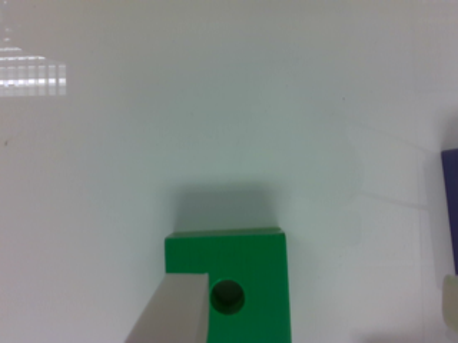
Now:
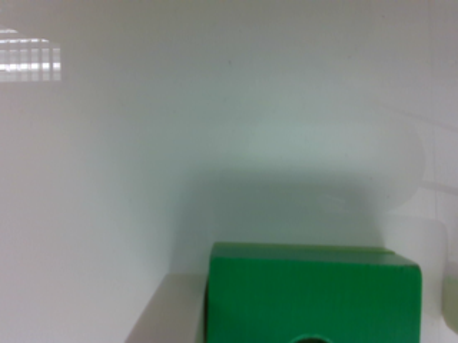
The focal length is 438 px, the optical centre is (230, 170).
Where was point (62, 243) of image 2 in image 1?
[84, 227]
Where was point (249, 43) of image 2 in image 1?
[201, 102]
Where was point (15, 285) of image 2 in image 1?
[54, 253]
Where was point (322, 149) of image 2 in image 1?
[247, 168]
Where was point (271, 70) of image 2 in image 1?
[215, 119]
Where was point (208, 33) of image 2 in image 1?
[175, 96]
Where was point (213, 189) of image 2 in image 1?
[179, 193]
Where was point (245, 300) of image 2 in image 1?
[190, 255]
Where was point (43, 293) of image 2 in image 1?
[72, 258]
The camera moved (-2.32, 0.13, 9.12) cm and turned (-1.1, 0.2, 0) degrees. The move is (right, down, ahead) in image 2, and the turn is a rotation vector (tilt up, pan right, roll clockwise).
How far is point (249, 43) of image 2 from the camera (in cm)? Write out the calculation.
Match in image 1: (201, 102)
Lens distortion: small
Without the rotation = (201, 102) rotated by (1.1, -0.2, 0) degrees = (199, 93)
Shift in x = 199 − 249 = -50 px
Pixels from centre = 199 − 230 = -31 px
Depth = (focal length × move right − pixels from centre × move ahead) ÷ shift = (438 × (-2.32) − (-31) × 9.12) ÷ (-50) = (-1016.16 − (-282.72)) ÷ (-50) = -733.44 ÷ (-50) = 14.7 cm
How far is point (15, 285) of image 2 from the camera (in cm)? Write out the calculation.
Match in image 1: (54, 253)
Lens distortion: small
Without the rotation = (54, 253) rotated by (1.1, -0.2, 0) degrees = (53, 244)
Shift in y = 244 − 285 = -41 px
Pixels from centre = 244 − 170 = 74 px
Depth = (focal length × move down − pixels from centre × move ahead) ÷ shift = (438 × 0.13 − 74 × 9.12) ÷ (-41) = (56.94 − 674.88) ÷ (-41) = -617.94 ÷ (-41) = 15.1 cm
